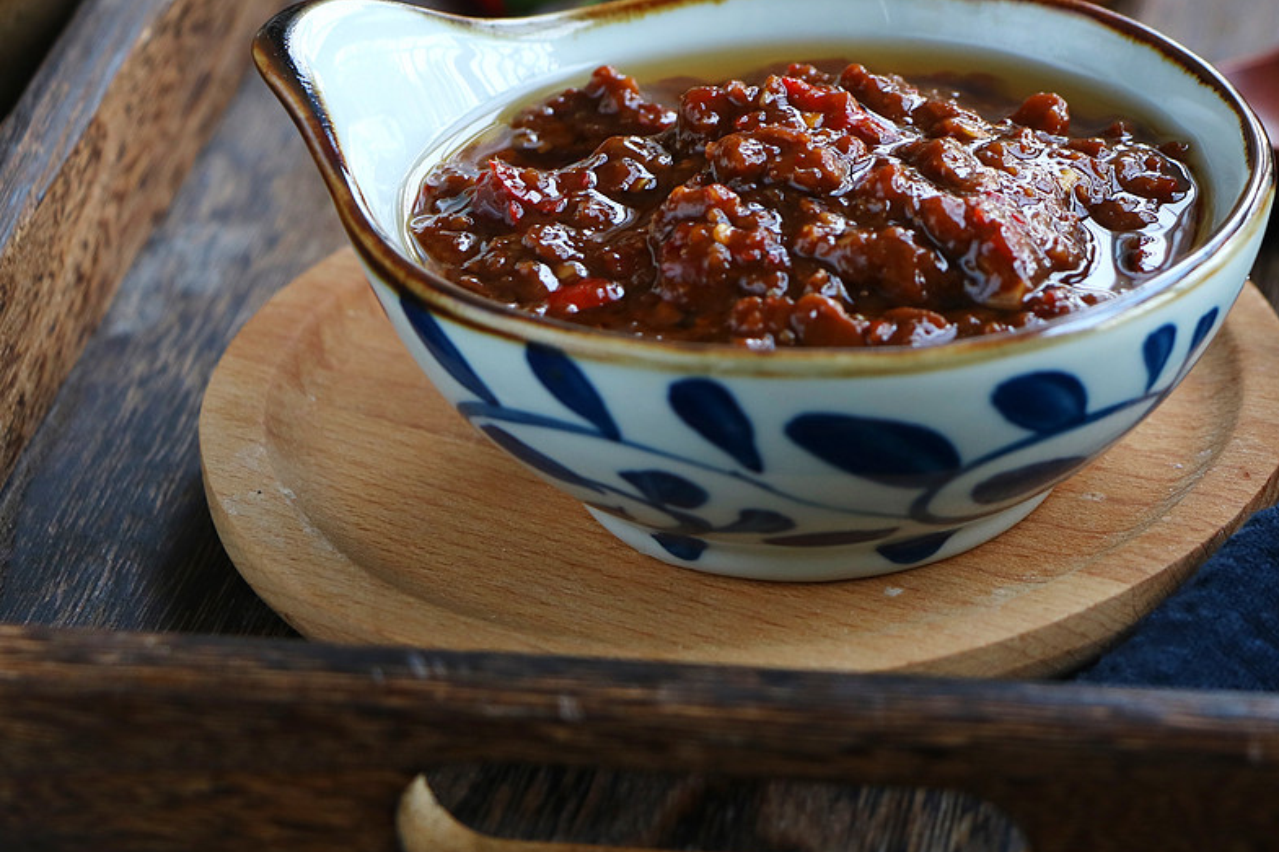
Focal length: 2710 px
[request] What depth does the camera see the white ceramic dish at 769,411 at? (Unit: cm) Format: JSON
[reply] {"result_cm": 31.8}
